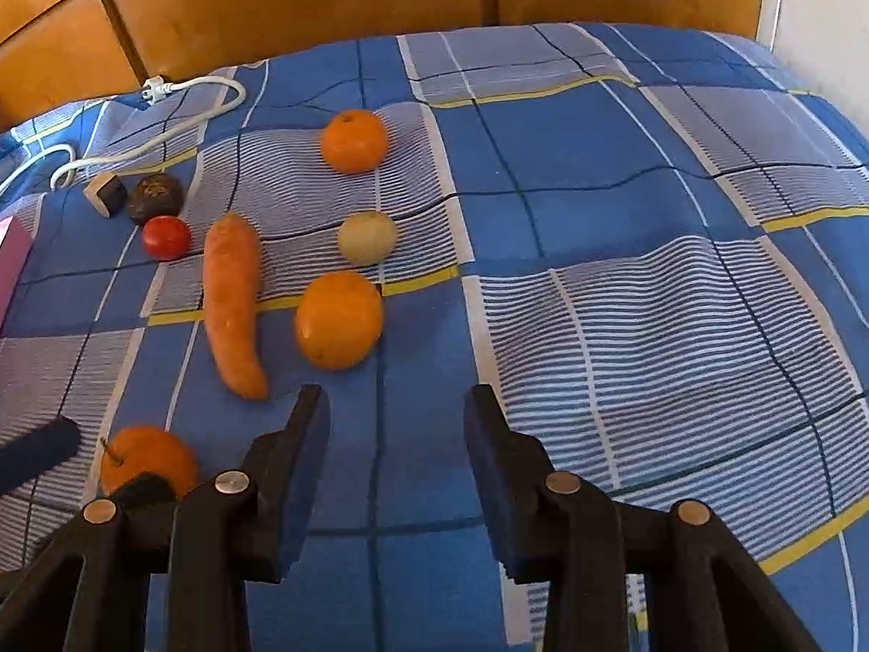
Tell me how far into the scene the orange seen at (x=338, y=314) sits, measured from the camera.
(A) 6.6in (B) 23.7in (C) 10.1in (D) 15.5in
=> A
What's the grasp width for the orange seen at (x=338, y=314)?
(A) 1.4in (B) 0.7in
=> A
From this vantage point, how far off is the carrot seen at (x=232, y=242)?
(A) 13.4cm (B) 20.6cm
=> B
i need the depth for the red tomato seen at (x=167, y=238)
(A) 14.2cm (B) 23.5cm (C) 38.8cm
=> B
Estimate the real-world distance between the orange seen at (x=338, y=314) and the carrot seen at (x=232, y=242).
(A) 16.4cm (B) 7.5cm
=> B
